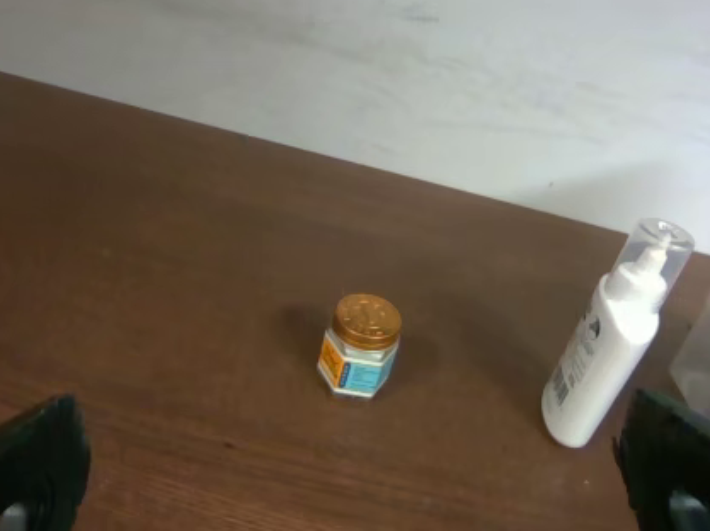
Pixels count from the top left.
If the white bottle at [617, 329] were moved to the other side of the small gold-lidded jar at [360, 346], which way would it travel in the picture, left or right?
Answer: Left
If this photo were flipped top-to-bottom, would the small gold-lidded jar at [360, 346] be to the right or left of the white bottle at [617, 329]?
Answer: Left
